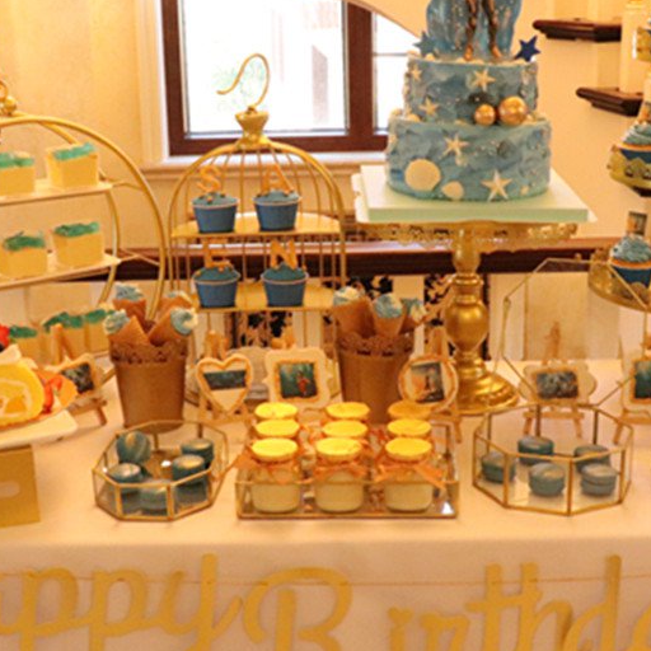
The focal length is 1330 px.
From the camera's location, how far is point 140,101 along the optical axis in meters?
6.04

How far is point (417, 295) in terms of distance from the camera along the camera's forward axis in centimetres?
262

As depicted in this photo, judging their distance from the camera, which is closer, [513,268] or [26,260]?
[26,260]

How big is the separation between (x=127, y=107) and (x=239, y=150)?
392 centimetres

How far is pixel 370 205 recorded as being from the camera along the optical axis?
1.93 m

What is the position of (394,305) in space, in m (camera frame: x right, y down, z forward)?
(0.11, -0.03, 2.02)

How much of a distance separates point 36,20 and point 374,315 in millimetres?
3485

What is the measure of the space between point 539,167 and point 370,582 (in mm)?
663

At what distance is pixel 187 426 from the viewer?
6.81ft

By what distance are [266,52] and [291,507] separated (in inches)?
185

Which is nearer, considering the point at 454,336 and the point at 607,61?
the point at 454,336

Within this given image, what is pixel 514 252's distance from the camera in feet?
8.24

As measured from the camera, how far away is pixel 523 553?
1722 millimetres

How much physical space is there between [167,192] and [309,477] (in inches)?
171

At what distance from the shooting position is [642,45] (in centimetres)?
226

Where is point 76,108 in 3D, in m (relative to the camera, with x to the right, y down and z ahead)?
(-1.01, -0.88, 5.44)

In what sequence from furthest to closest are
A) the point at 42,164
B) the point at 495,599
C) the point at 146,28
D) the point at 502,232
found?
the point at 146,28 → the point at 42,164 → the point at 502,232 → the point at 495,599

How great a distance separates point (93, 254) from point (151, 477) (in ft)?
1.62

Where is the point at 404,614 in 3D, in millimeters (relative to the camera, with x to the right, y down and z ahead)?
(103, 375, 1730)

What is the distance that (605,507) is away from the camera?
1781 mm

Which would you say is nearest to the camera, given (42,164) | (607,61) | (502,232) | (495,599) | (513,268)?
(495,599)

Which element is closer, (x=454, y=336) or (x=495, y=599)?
(x=495, y=599)

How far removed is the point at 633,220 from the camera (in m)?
2.26
